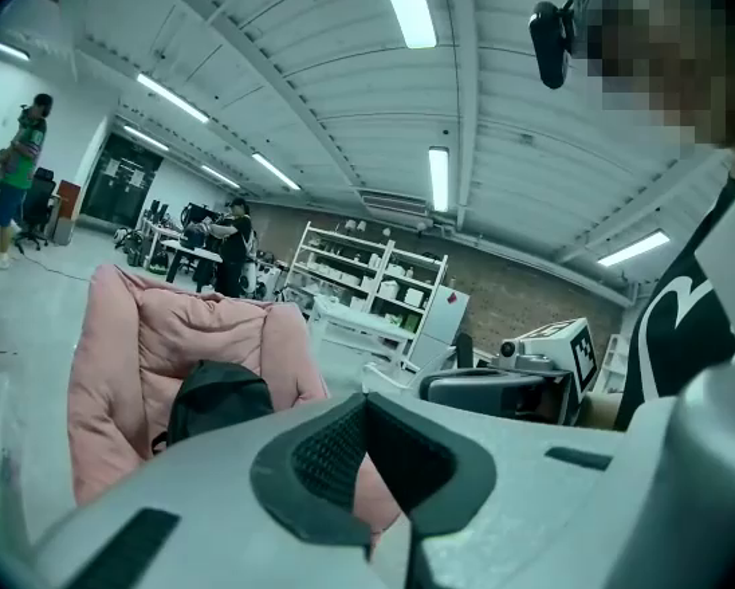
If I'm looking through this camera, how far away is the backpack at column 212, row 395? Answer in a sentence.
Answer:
The photo places the backpack at column 212, row 395 at a depth of 0.34 metres.
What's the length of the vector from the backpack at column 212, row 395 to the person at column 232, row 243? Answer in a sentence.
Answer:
The distance from the backpack at column 212, row 395 to the person at column 232, row 243 is 2.37 metres.
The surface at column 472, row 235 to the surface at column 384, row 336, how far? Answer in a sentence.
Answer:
In the real scene, the surface at column 472, row 235 and the surface at column 384, row 336 are separated by 2.94 metres, point to point.
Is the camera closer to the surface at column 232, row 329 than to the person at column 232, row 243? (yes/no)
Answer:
yes
